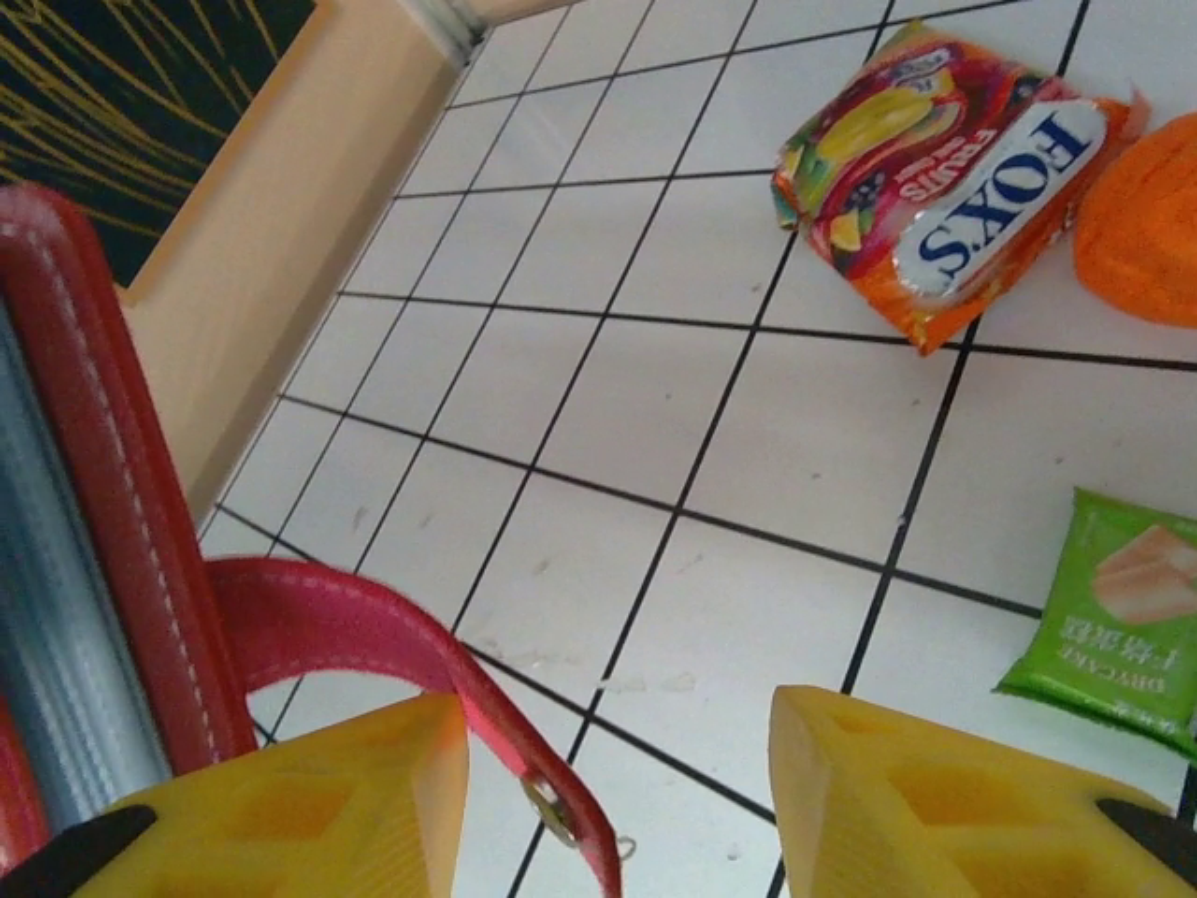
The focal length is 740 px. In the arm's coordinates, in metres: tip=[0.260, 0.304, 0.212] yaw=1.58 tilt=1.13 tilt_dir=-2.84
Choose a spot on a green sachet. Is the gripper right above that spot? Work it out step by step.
Green sachet: pixel (1121, 627)
Where the gripper would land: (941, 854)
Offset right in the image ~ 0.069 m
Offset up in the image ~ 0.055 m
Image right, in the arm's axes = (cos(yaw), sin(yaw)) = (cos(1.58), sin(1.58)) = (-0.009, 1.000)
Image up, in the arm's axes = (-sin(yaw), cos(yaw)) = (-1.000, -0.009)
Move = offset right * image right + offset up * image up = 0.069 * (-0.009, 1.000) + 0.055 * (-1.000, -0.009) = (-0.056, 0.069) m
Target = tip + move = (0.260, 0.304) + (-0.056, 0.069) = (0.204, 0.373) m
Distance to move = sqrt((-0.056)**2 + 0.069**2) = 0.089 m
Lined up (within 0.02 m)? 0.089 >= 0.02, so no
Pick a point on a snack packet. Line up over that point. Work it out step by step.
Snack packet: pixel (954, 188)
Where the gripper would land: (941, 854)
Offset right in the image ~ 0.072 m
Offset up in the image ~ 0.226 m
Image right, in the arm's axes = (cos(yaw), sin(yaw)) = (cos(1.58), sin(1.58)) = (-0.009, 1.000)
Image up, in the arm's axes = (-sin(yaw), cos(yaw)) = (-1.000, -0.009)
Move = offset right * image right + offset up * image up = 0.072 * (-0.009, 1.000) + 0.226 * (-1.000, -0.009) = (-0.227, 0.070) m
Target = tip + move = (0.260, 0.304) + (-0.227, 0.070) = (0.033, 0.374) m
Distance to move = sqrt((-0.227)**2 + 0.070**2) = 0.238 m
Lined up before moving (within 0.02 m)? 0.238 >= 0.02, so no
